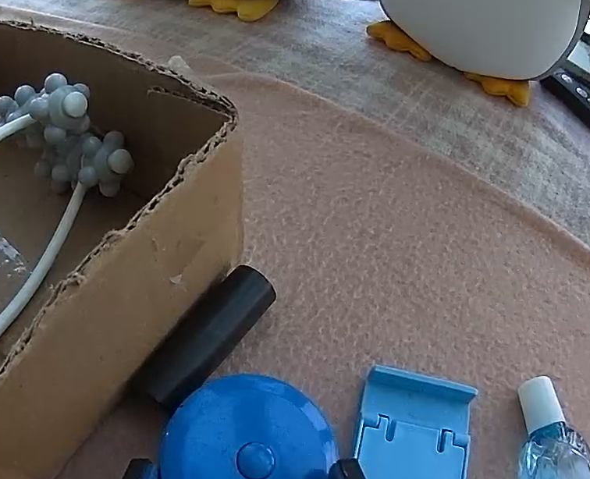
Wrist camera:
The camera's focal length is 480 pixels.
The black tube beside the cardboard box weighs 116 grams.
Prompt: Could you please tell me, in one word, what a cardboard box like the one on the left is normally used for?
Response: Storage

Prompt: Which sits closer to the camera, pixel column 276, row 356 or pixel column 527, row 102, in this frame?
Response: Pixel column 276, row 356.

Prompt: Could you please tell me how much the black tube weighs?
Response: The black tube weighs 116 grams.

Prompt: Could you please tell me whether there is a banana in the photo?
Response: No, there is no banana in the photo.

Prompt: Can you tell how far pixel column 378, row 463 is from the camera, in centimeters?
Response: 12.4 centimetres.

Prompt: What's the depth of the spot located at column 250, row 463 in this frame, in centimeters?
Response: 10.7 centimetres.

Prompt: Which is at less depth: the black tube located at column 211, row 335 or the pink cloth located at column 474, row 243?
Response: The black tube.

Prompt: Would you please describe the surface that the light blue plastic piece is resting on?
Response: It is resting on a soft, pinkish-brown cloth.

